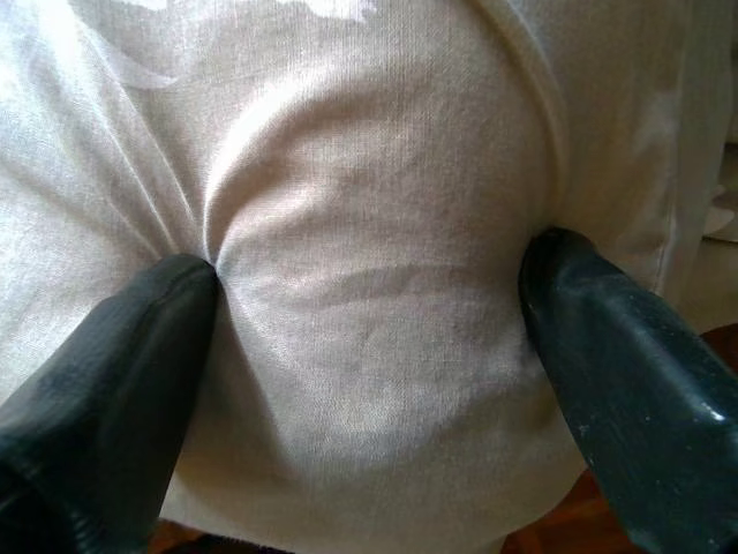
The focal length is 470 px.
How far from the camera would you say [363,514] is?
0.093 meters

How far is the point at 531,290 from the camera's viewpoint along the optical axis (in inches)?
3.51

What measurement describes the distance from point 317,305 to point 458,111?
4.2cm

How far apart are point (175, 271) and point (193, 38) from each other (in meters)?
0.041

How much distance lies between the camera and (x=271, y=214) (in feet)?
0.277

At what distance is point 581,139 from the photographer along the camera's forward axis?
0.086m

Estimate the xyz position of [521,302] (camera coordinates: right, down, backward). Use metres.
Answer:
(0.032, 0.006, -0.092)

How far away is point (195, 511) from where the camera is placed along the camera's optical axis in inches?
3.87

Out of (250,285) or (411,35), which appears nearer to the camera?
(411,35)

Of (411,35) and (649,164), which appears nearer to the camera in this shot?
(411,35)

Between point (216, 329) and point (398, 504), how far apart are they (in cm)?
5.1

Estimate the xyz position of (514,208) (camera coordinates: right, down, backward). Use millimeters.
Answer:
(28, -12, -84)

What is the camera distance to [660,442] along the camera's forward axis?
2.33 inches

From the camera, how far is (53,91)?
0.288 ft

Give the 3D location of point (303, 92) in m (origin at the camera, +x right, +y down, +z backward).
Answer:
(-0.010, -0.030, -0.076)

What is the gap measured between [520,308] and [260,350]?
2.06 inches

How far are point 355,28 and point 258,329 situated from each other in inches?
2.24

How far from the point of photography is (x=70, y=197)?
0.302 feet

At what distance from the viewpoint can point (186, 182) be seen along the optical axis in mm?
88
